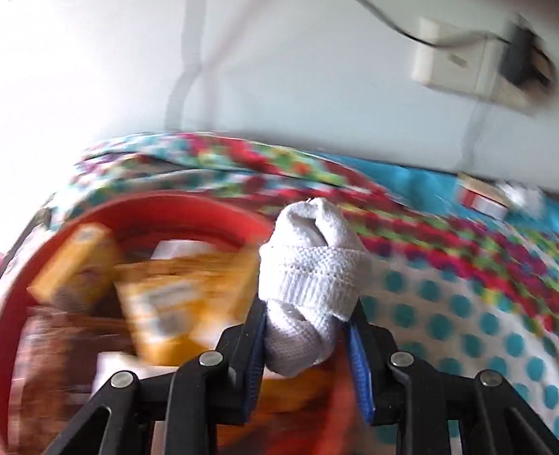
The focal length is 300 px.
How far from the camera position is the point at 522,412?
4.4 centimetres

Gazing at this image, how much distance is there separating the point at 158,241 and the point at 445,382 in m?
0.284

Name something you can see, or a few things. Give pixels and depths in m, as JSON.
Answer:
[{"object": "rolled white sock", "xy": [310, 275], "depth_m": 0.096}, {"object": "red basin", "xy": [194, 208], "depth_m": 0.286}]

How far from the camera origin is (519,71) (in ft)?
0.693

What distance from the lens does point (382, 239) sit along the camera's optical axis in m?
0.287

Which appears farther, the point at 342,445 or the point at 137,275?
the point at 137,275

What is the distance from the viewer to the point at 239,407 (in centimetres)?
6.5

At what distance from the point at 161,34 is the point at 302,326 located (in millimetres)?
387

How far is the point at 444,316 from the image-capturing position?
0.224m

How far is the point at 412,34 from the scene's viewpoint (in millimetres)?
264

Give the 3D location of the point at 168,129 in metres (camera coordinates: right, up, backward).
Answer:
(-0.167, 0.143, -0.406)

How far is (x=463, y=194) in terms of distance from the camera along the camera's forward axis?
1.007 ft

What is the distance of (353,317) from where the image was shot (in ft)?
0.323

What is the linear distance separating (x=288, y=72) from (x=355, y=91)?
0.085 m

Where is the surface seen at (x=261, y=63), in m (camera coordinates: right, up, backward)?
(-0.025, 0.198, -0.324)

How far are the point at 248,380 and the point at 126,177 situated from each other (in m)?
0.325
